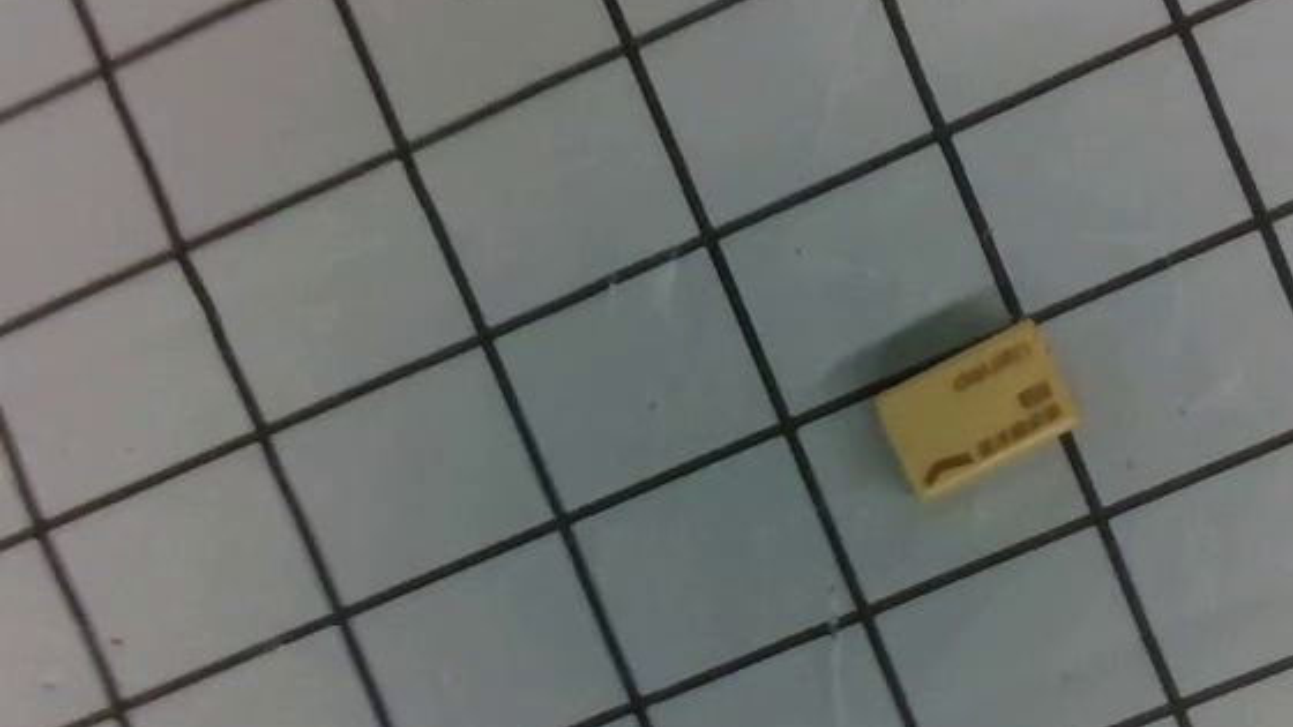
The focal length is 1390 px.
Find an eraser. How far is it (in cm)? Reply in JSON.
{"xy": [982, 407], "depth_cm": 26.8}
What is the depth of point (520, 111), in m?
0.284
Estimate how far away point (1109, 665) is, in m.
0.279
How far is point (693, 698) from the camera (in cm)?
28.5
